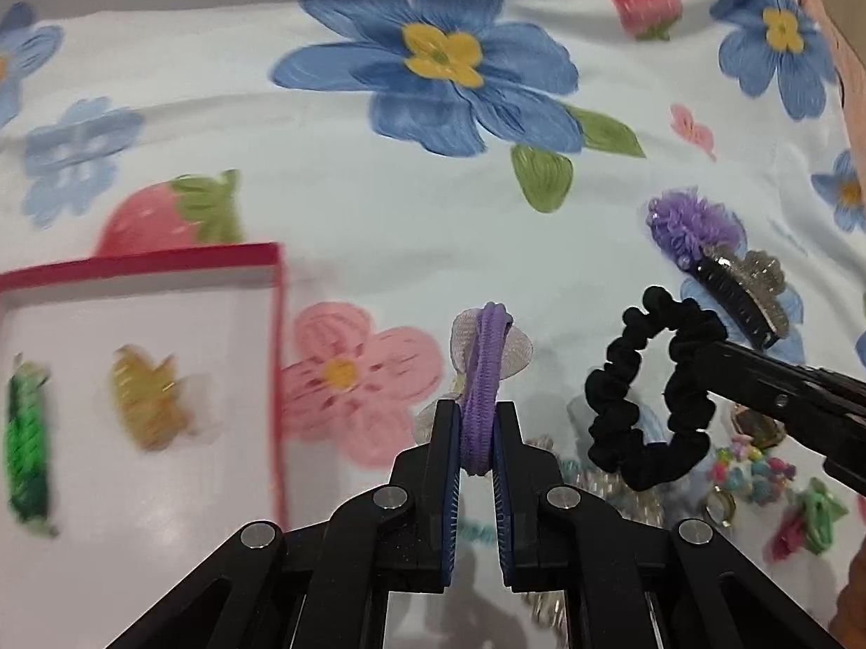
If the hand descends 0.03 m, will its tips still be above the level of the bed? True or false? True
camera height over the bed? 0.187 m
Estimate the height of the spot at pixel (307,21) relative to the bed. 0.022 m
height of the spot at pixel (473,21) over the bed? 0.021 m
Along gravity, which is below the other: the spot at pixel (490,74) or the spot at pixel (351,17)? The spot at pixel (490,74)
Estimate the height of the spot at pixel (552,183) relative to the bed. 0.000 m
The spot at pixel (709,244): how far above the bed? 0.019 m
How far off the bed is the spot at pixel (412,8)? 0.027 m
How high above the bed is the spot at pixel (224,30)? 0.024 m
